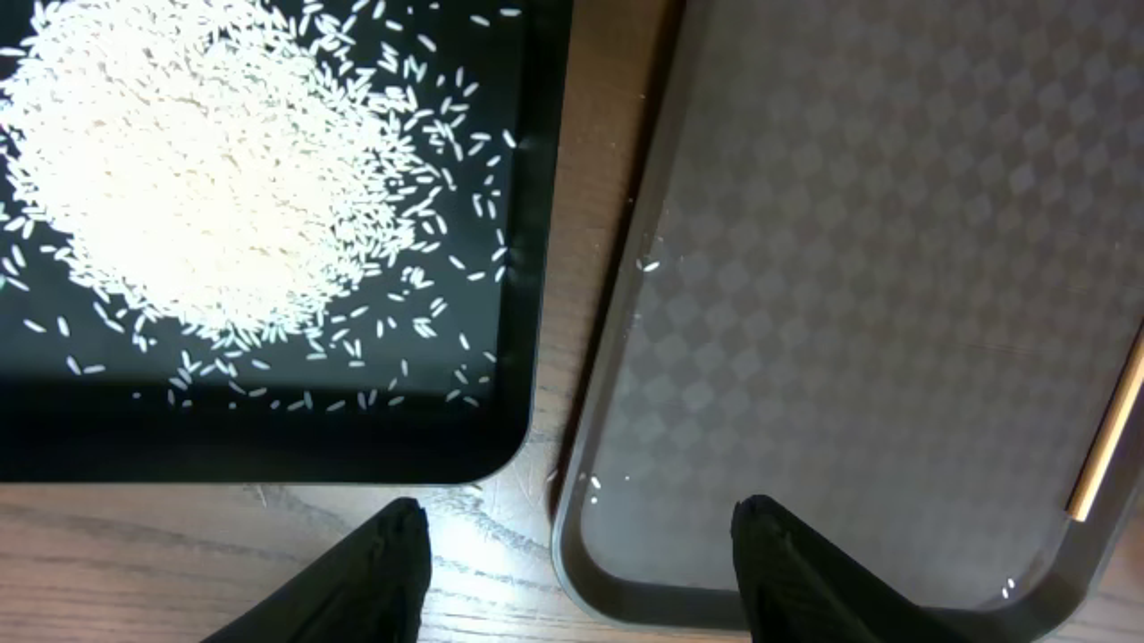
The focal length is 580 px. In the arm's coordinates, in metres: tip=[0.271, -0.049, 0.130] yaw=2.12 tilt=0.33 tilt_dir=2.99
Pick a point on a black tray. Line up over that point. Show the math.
Black tray: pixel (84, 434)
Going straight down, the gripper lands at: (498, 338)
Offset right in the image ≈ -0.145 m
Offset up in the image ≈ -0.028 m
Image right, in the arm's axes = (cos(yaw), sin(yaw)) = (cos(2.12), sin(2.12)) = (-0.522, 0.853)
Image up, in the arm's axes = (-sin(yaw), cos(yaw)) = (-0.853, -0.522)
Move = offset right × image right + offset up × image up = -0.145 × (-0.522, 0.853) + (-0.028) × (-0.853, -0.522) = (0.100, -0.109) m
Target = tip + move = (0.271, -0.049) + (0.100, -0.109) = (0.371, -0.158) m
Length of the move = √(0.100² + (-0.109)²) = 0.148 m
Lined up to begin with (within 0.02 m)? 0.148 ≥ 0.02, so no
